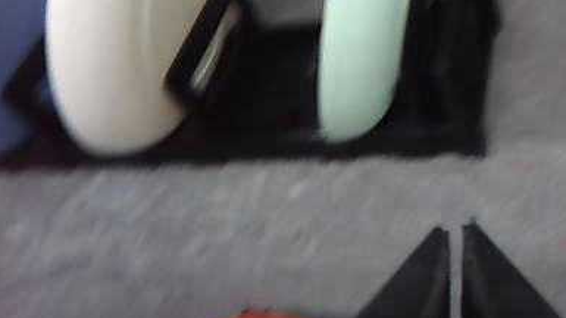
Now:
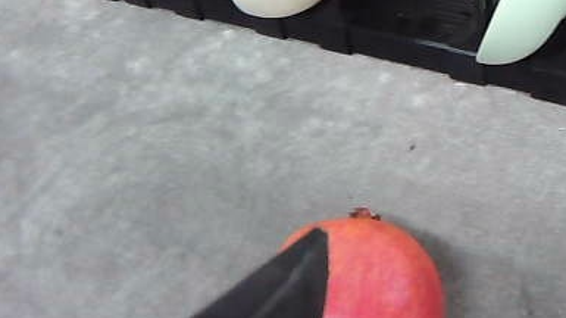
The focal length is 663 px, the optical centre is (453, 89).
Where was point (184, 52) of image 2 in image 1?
[60, 205]
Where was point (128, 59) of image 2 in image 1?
[7, 227]
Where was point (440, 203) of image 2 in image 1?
[332, 281]
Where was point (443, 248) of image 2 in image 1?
out of view
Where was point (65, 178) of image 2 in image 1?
out of view
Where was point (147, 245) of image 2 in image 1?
out of view
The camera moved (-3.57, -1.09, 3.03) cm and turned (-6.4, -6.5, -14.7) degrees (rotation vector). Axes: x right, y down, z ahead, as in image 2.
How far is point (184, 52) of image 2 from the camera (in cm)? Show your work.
In image 1: (60, 205)
Lens distortion: small
Without the rotation = (60, 205) rotated by (6.4, 6.5, 14.7) degrees = (151, 39)
Disparity in x = 151 - 184 = -33 px
Pixels from centre = 151 - 453 = -302 px
Depth = (focal length * move right - pixels from centre * move ahead) / disparity = (663 * (-3.57) - (-302) * 3.03) / (-33) = (-2366.91 - (-915.06)) / (-33) = -1451.85 / (-33) = 44.0 cm
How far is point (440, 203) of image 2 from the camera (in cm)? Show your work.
In image 1: (332, 281)
Lens distortion: small
Without the rotation = (332, 281) rotated by (6.4, 6.5, 14.7) degrees = (376, 175)
Disparity in x = 376 - 440 = -64 px
Pixels from centre = 376 - 453 = -77 px
Depth = (focal length * move right - pixels from centre * move ahead) / disparity = (663 * (-3.57) - (-77) * 3.03) / (-64) = (-2366.91 - (-233.31)) / (-64) = -2133.6 / (-64) = 33.3 cm
